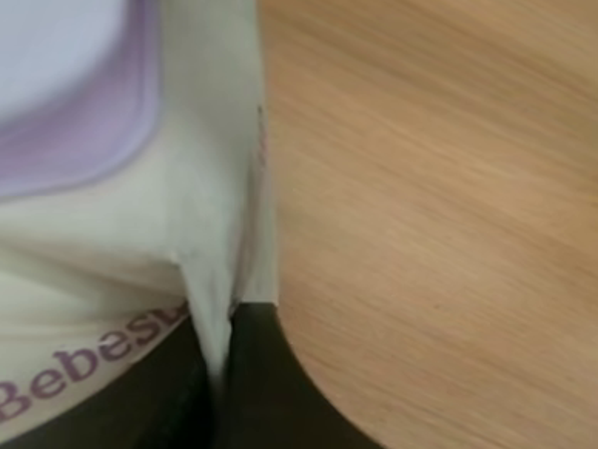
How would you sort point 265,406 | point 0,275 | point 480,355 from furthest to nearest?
point 480,355 > point 0,275 > point 265,406

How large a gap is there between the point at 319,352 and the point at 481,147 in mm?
118

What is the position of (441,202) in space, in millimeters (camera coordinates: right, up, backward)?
(55, 9, -232)

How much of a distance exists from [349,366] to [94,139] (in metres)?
0.122

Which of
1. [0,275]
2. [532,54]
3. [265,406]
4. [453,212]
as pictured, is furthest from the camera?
[532,54]

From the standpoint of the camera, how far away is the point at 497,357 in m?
0.212

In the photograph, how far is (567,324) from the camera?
22.9cm

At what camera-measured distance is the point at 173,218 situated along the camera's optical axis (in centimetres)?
10.0

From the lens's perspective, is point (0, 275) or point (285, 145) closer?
point (0, 275)

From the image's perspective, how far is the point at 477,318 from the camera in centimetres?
21.6

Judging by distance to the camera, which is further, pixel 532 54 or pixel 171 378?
pixel 532 54

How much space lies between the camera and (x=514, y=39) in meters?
0.290

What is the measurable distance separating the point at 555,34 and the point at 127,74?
269 millimetres

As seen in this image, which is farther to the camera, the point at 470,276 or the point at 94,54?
the point at 470,276

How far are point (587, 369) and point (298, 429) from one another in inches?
7.39

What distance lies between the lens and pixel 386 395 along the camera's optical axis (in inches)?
7.62

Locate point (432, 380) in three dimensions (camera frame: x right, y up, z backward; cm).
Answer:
(4.4, -5.1, -20.1)

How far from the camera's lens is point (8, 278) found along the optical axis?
0.101 m

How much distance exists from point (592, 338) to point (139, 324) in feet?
0.615

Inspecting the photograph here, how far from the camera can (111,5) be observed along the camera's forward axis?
10.2cm

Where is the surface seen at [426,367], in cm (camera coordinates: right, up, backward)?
(4.2, -4.7, -20.2)

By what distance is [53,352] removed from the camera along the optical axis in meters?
0.106

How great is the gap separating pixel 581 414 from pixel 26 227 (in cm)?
19.6
